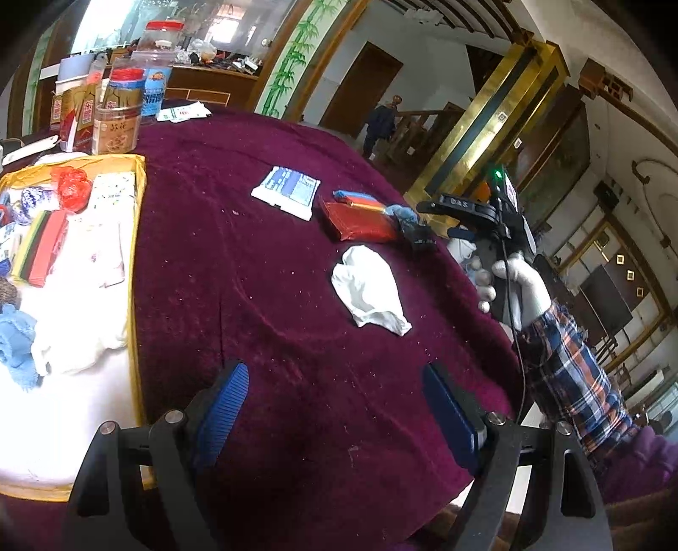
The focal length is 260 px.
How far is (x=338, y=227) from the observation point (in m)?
0.325

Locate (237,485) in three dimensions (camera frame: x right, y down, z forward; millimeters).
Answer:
(-57, 114, 114)

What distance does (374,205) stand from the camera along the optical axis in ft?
1.417

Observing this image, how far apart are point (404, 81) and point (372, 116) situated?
2.168 meters

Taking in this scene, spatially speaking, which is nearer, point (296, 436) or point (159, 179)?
point (296, 436)

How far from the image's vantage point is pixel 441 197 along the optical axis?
292mm

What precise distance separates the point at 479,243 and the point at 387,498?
11.92 inches

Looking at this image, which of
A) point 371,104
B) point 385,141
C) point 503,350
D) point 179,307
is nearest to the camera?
point 179,307

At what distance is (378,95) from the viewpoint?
378.8 cm

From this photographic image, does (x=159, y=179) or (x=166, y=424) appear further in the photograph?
(x=159, y=179)

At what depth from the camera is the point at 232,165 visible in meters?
0.354

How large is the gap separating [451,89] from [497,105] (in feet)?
10.723

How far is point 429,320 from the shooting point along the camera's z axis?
1.038 ft

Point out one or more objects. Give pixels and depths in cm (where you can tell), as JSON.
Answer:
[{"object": "red packet", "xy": [356, 223], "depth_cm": 35.1}, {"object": "yellow-rimmed tray", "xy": [84, 410]}, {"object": "crumpled white cloth", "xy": [369, 293], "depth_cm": 26.8}, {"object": "light blue towel", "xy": [15, 339]}, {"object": "blue cloth", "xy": [403, 212], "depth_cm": 43.5}, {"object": "maroon-covered desk", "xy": [254, 276], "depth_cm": 23.2}]

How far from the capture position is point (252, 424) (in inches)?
5.77

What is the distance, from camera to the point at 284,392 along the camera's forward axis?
0.173 metres

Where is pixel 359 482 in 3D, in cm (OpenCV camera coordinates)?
(1.8, 13.3, 14.6)

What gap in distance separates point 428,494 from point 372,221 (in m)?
0.348
